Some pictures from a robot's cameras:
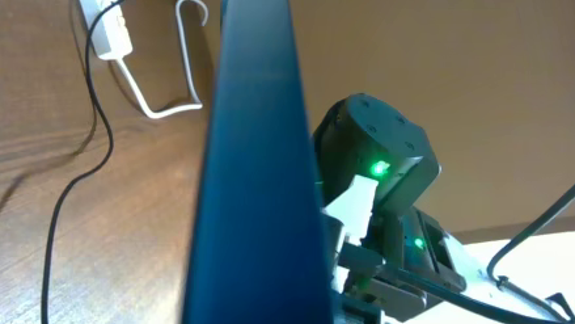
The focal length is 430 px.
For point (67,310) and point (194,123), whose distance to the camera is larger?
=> point (194,123)
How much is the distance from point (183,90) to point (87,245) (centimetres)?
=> 39.8 centimeters
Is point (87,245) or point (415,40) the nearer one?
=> point (87,245)
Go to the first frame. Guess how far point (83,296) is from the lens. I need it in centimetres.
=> 42.3 centimeters
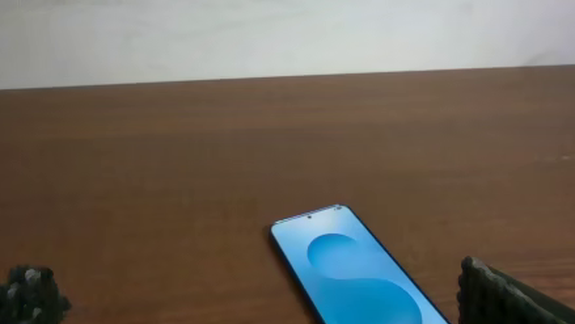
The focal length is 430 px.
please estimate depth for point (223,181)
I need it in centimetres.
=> 42.2 centimeters
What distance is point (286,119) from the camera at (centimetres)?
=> 53.2 centimeters
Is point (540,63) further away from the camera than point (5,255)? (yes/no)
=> yes
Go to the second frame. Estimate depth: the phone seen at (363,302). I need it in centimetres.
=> 30.1 centimeters
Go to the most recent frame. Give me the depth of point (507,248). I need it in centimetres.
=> 35.9 centimeters
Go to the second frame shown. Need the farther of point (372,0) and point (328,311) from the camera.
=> point (372,0)
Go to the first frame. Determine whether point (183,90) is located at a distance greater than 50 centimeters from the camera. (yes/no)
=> yes
